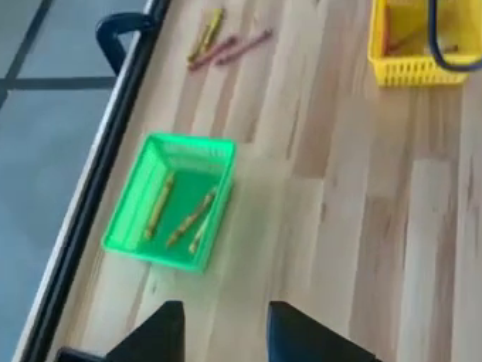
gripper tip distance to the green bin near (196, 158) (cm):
44.7
